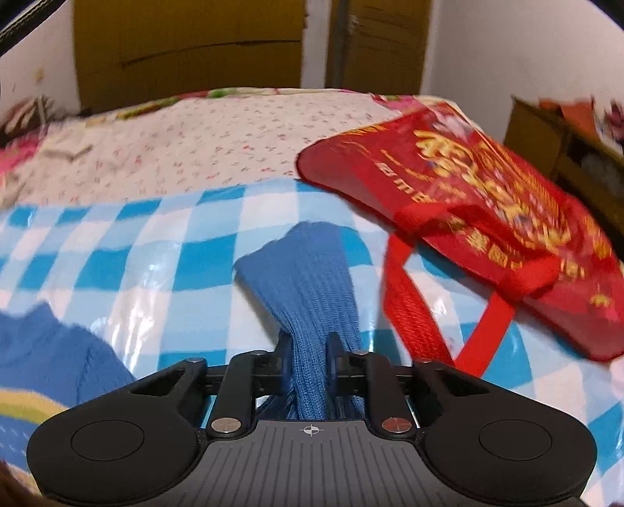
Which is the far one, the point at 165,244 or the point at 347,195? The point at 347,195
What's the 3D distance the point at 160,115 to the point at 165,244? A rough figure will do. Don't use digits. Four hundred sixty-one millimetres
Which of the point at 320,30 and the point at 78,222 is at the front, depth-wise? The point at 78,222
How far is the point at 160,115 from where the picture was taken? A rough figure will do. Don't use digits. Five hundred thirty-five millimetres
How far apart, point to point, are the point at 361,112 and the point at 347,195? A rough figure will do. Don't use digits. Five hundred fifteen millimetres
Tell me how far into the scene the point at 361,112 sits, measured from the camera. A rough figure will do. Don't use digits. Seven hundred four millimetres
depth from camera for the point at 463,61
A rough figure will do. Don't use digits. One thousand six hundred ten millimetres
